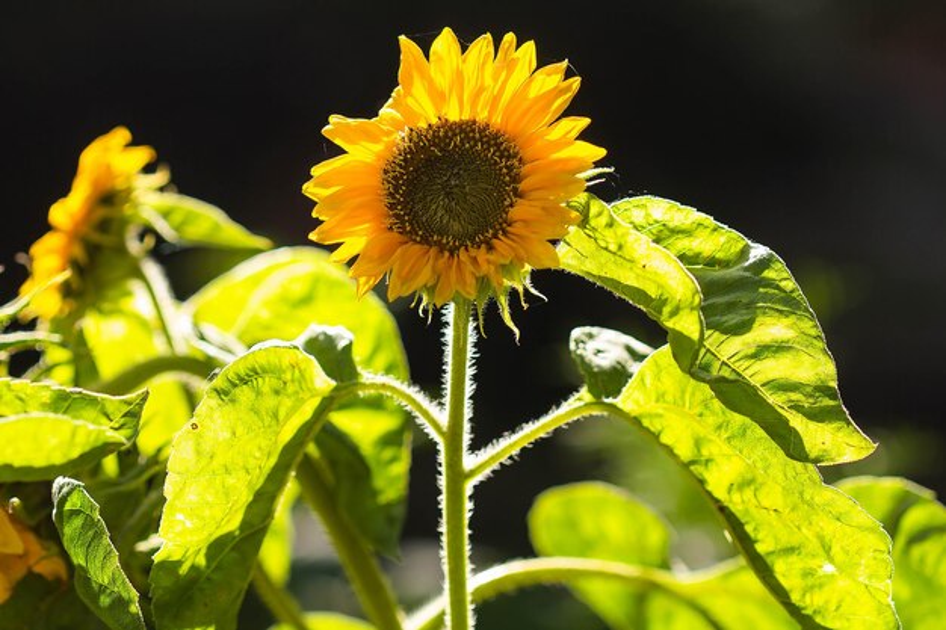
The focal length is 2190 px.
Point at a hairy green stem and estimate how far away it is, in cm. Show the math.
Position in the image: (529, 437)
Edge pixels: (467, 472), (605, 402)
Span in the image = sqrt((605 - 467)^2 + (472 - 402)^2) = 155 px
True span: about 6.4 cm
Depth = focal length * true span / span in the image = 2190 * 6.4 / 155 = 90.4 cm
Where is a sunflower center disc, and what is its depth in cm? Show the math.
Position in the image: (452, 185)
Edge pixels: (389, 209), (522, 156)
Span in the image = sqrt((522 - 389)^2 + (209 - 156)^2) = 143 px
True span: about 6.0 cm
Depth = focal length * true span / span in the image = 2190 * 6.0 / 143 = 91.9 cm
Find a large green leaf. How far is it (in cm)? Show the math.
Position in the image: (735, 319)
Edge pixels: (587, 195), (865, 455)
Span in the image = sqrt((865 - 587)^2 + (455 - 195)^2) = 381 px
True span: about 14.4 cm
Depth = focal length * true span / span in the image = 2190 * 14.4 / 381 = 82.8 cm
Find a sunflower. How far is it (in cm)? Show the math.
Position in the image: (457, 174)
Edge pixels: (351, 271), (565, 68)
Span in the image = sqrt((565 - 351)^2 + (271 - 68)^2) = 295 px
True span: about 12.2 cm
Depth = focal length * true span / span in the image = 2190 * 12.2 / 295 = 90.6 cm
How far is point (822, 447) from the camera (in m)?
0.81
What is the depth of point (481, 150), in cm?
91.4
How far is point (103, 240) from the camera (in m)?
1.20
